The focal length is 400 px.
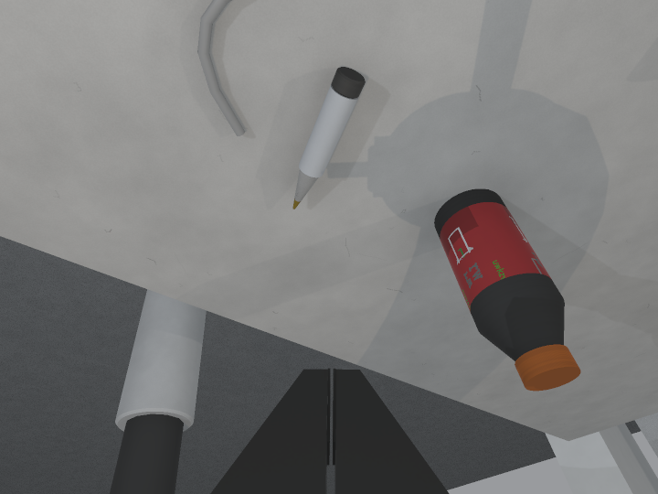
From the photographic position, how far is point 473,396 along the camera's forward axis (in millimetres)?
597

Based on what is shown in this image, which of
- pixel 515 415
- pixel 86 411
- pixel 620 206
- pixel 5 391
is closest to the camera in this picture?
pixel 620 206

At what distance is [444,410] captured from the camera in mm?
2495

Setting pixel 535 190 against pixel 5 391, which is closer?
pixel 535 190

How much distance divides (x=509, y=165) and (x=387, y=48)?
126mm

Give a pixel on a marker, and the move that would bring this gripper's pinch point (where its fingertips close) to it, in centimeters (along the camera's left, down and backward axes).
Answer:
[328,128], offset (0.1, -10.2, -11.4)

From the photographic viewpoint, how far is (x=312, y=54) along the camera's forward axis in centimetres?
20.7

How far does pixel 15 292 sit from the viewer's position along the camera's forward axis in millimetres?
1251

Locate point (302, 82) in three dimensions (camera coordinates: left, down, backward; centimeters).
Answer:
(1.5, -9.0, -21.7)

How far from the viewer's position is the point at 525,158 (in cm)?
27.4

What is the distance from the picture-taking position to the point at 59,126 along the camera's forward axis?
22.0 cm

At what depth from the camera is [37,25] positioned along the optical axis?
184 mm

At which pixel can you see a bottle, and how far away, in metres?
[506, 287], 0.233 metres

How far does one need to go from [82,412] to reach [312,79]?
2.271 meters

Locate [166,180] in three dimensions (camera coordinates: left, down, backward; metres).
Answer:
(0.104, -0.042, -0.254)

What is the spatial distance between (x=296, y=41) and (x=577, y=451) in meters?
1.243

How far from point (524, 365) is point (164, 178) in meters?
0.242

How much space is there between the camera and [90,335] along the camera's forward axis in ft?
4.815

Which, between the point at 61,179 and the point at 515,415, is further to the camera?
the point at 515,415
